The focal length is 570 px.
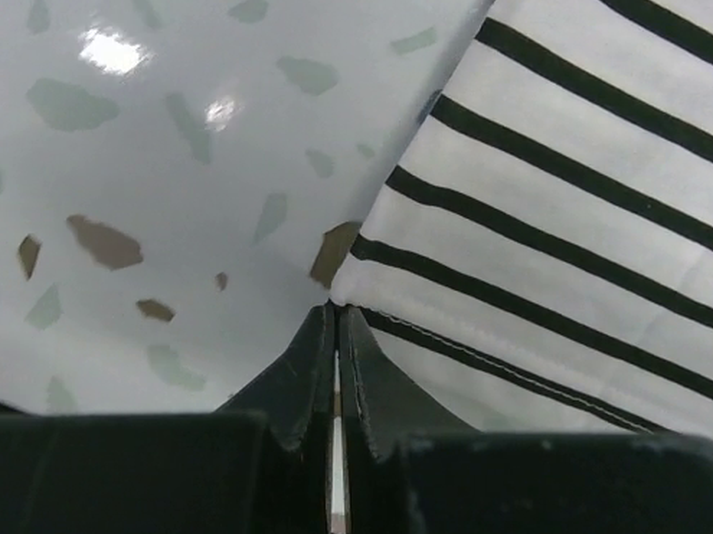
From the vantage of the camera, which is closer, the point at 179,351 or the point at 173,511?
the point at 173,511

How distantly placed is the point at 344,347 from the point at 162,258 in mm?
64

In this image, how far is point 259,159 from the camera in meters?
0.139

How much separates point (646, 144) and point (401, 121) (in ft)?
0.195

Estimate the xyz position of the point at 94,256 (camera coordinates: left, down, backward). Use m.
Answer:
(0.070, -0.003, -0.149)

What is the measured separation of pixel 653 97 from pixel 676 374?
3.11 inches

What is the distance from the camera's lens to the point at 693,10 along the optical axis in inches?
4.94

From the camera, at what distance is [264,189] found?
14.2 centimetres

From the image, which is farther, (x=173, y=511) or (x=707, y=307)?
(x=707, y=307)

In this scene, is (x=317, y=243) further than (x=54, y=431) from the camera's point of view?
Yes

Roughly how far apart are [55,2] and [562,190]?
5.00 inches

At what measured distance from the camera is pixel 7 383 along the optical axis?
16.5cm

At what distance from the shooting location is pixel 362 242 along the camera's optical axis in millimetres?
147

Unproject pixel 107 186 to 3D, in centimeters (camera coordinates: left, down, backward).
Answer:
(6.3, -2.0, -14.1)

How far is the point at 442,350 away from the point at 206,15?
10.4cm

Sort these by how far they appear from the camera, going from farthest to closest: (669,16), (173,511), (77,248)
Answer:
(77,248) → (669,16) → (173,511)

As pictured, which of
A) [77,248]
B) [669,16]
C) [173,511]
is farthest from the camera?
[77,248]

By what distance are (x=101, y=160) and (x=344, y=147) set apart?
6.1 centimetres

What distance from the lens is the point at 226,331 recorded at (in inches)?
6.23

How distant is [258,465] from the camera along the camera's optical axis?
1.35 inches

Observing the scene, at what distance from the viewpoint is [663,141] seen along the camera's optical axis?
137 mm

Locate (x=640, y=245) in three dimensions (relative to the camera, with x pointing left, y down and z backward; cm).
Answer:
(-7.3, -0.6, -14.7)

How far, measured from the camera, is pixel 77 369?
0.535 feet
